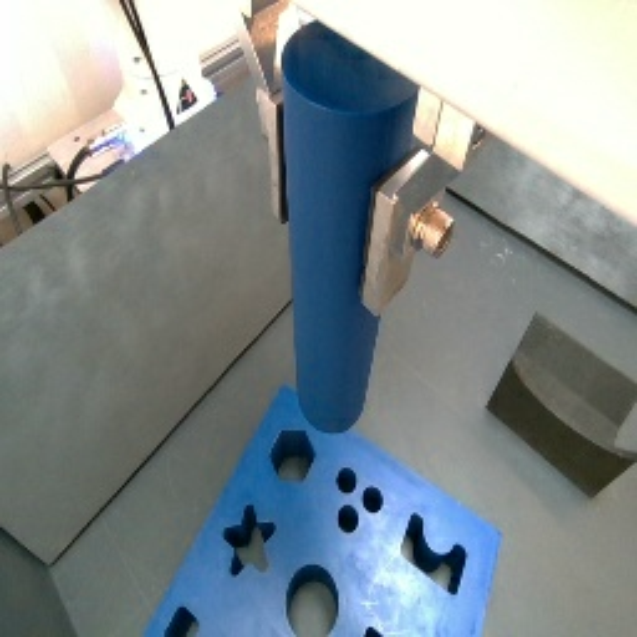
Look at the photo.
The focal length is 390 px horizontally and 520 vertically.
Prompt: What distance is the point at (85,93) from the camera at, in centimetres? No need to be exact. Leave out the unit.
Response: 72

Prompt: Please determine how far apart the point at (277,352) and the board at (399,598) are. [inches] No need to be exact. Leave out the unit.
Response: 10

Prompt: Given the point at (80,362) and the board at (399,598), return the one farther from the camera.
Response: point at (80,362)

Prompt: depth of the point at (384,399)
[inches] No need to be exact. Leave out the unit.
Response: 18

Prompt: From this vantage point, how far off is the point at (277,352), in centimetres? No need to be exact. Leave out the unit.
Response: 49

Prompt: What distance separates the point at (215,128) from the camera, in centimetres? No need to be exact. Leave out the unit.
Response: 46

